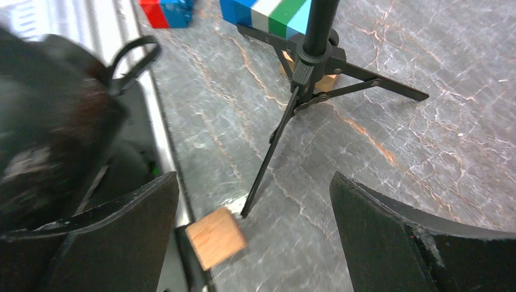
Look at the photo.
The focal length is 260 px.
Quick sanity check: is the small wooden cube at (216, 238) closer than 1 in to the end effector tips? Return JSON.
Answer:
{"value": false}
